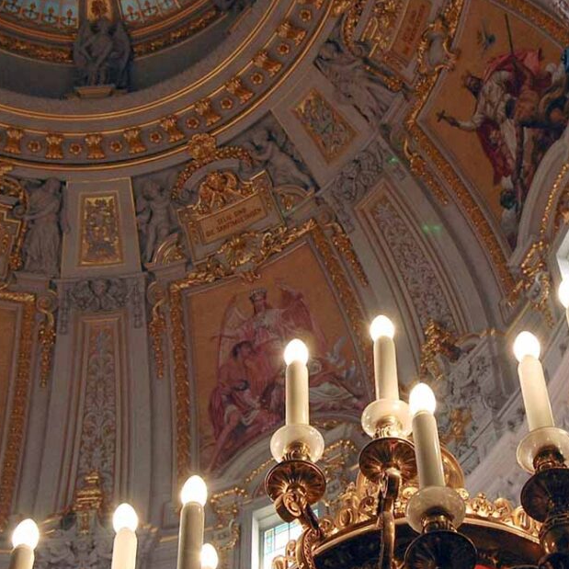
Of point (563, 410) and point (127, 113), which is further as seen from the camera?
point (127, 113)

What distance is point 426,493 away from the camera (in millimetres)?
4456

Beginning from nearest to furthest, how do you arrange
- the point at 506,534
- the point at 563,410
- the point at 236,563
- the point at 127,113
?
1. the point at 506,534
2. the point at 563,410
3. the point at 236,563
4. the point at 127,113

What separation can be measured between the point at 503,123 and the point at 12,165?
5934mm

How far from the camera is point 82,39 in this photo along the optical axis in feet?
51.6

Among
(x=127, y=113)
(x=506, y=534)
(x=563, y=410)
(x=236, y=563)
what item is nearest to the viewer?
(x=506, y=534)

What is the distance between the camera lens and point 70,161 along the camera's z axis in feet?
49.7

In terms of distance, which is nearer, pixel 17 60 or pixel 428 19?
pixel 428 19

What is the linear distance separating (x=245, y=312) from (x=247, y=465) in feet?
6.52

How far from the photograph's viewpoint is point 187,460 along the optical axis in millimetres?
13926

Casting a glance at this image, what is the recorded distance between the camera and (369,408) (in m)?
5.51

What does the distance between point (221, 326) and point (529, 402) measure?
9.89m

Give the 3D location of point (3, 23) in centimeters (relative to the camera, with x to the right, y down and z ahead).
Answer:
(-351, -326, 1563)

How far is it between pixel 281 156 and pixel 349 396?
302 centimetres

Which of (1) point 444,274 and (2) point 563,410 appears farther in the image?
(1) point 444,274

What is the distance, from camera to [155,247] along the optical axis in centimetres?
1504

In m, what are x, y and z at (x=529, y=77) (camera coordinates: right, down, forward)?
(2.36, -2.00, 12.31)

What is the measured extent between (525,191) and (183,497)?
7.72 meters

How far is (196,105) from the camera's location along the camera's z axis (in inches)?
587

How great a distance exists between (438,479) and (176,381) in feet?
33.0

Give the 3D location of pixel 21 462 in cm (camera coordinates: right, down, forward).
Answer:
(-293, 199, 1399)

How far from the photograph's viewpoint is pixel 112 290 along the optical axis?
587 inches

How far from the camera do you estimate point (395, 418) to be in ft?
17.8
